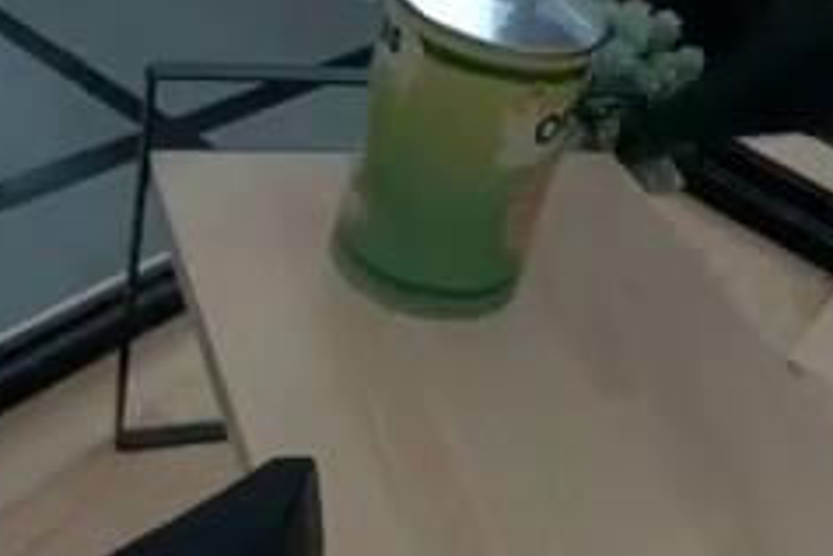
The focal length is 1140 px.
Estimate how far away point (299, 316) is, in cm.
35.5
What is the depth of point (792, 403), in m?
0.398
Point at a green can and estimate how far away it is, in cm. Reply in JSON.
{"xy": [460, 134], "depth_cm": 32.9}
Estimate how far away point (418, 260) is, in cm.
36.2
